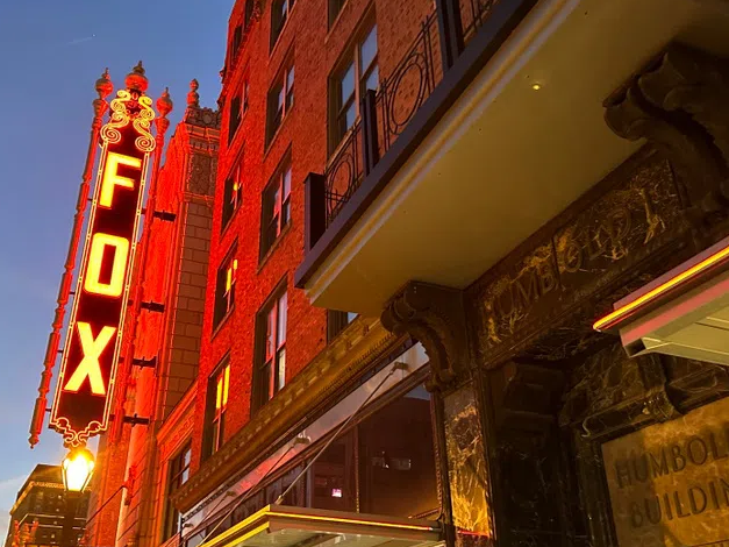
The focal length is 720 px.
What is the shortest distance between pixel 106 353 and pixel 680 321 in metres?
16.4

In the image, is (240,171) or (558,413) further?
(240,171)

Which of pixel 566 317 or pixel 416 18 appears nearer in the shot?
pixel 566 317

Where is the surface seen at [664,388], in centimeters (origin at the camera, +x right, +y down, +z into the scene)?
(223, 85, 553)

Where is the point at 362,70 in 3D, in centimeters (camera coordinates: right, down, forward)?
(-4, -321, 1133)

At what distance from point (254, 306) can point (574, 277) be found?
9152mm

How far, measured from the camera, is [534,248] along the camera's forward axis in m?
6.42

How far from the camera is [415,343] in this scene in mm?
7838

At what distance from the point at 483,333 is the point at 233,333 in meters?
9.21

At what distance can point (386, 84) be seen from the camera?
7.38 metres

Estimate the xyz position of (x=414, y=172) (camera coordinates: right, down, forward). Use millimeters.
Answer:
(392, -801, 5729)

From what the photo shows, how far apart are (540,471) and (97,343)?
13820 mm

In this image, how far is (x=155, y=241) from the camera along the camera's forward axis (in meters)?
32.1

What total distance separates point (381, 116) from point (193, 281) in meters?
17.3

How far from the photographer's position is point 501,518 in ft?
19.7

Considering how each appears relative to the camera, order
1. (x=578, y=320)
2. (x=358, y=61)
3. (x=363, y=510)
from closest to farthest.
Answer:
(x=578, y=320) < (x=363, y=510) < (x=358, y=61)

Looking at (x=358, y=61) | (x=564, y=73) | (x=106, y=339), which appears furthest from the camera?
(x=106, y=339)

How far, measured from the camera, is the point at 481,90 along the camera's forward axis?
4.90 meters

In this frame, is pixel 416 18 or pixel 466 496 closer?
pixel 466 496

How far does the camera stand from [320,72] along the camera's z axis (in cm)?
1290

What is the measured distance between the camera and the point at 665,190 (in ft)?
16.7

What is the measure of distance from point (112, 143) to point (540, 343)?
17.2m

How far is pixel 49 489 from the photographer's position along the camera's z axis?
69.8 metres
